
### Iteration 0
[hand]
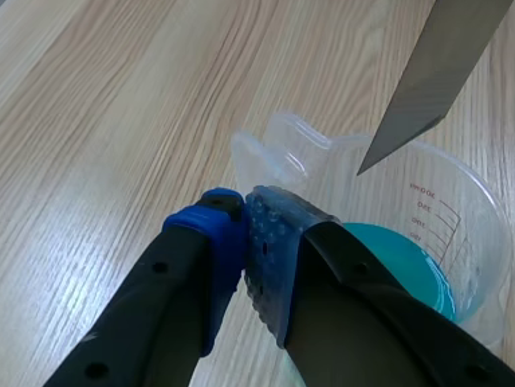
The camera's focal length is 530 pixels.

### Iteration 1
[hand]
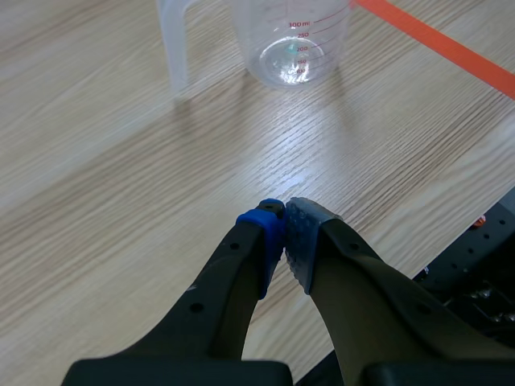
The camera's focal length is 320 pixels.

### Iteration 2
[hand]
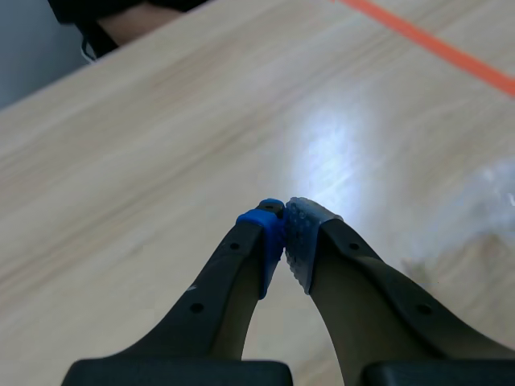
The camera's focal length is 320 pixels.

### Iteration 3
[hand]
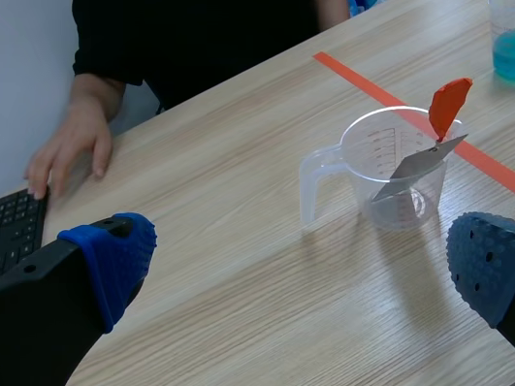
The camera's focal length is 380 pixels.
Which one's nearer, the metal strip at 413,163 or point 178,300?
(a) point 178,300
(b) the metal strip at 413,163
b
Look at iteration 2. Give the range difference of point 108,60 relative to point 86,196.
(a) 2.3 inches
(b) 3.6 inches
b
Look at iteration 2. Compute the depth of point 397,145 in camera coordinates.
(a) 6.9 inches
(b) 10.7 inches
b
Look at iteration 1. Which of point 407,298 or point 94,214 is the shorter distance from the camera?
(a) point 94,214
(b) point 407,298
b
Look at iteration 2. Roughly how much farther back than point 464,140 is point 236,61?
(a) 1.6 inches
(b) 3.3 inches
b
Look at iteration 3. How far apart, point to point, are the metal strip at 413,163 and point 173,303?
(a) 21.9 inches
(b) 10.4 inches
b
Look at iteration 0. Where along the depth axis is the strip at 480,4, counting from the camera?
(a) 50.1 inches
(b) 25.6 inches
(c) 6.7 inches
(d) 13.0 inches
c
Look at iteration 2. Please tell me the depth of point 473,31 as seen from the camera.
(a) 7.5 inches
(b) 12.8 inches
b
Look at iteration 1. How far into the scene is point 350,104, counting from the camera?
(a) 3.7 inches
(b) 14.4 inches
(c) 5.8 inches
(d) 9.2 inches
d
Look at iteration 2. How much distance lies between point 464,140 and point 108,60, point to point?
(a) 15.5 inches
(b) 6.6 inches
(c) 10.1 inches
a
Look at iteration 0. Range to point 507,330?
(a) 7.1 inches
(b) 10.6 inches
b
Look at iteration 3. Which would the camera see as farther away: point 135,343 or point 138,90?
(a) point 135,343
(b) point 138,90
b
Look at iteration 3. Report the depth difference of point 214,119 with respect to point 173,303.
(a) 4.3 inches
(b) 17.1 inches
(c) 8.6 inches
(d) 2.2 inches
c
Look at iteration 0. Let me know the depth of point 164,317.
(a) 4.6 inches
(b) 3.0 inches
b
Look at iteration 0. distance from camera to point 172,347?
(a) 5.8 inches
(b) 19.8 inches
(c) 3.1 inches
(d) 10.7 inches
c
